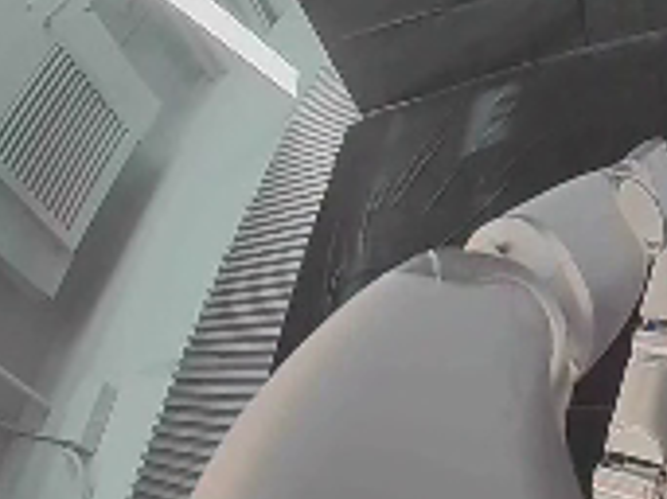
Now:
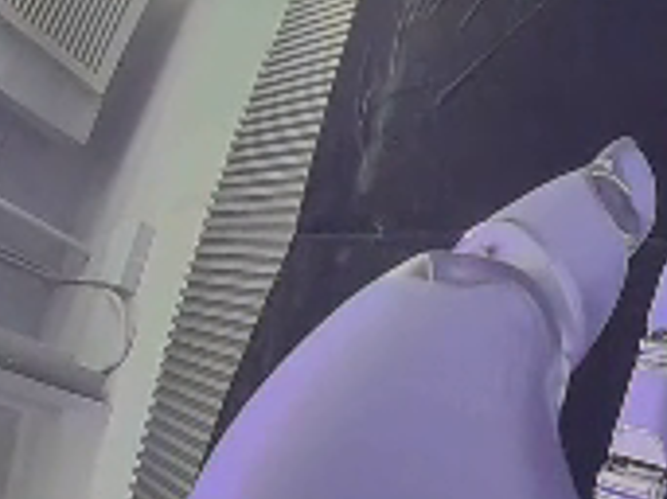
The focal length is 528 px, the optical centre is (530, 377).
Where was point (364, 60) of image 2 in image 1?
[332, 243]
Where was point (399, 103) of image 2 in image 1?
[365, 285]
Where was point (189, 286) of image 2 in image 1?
[151, 451]
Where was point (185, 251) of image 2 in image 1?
[148, 416]
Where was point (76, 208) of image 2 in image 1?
[39, 363]
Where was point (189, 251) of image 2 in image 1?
[152, 416]
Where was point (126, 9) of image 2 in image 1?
[102, 171]
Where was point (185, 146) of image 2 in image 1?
[152, 313]
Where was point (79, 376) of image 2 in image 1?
out of view
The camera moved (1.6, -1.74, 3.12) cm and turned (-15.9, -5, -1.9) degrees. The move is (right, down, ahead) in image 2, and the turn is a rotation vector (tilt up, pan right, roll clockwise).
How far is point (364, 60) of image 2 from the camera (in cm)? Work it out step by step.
Match in image 1: (332, 243)
Lens distortion: too large to triangulate
Depth ≈ 102.4 cm
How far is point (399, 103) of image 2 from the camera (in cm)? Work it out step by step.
Match in image 1: (365, 285)
Lens distortion: too large to triangulate
Depth ≈ 95.0 cm
